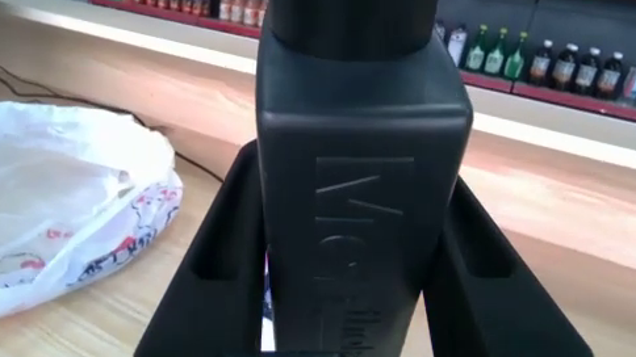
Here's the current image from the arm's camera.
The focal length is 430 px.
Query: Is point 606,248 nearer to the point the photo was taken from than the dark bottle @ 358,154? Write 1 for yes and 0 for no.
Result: 0
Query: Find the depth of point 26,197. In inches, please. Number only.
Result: 18.2
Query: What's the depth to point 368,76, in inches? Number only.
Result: 2.8
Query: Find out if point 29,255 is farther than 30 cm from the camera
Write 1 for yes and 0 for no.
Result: 1
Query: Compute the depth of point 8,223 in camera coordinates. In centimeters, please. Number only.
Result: 41.8
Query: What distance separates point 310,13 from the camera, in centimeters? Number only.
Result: 6.8
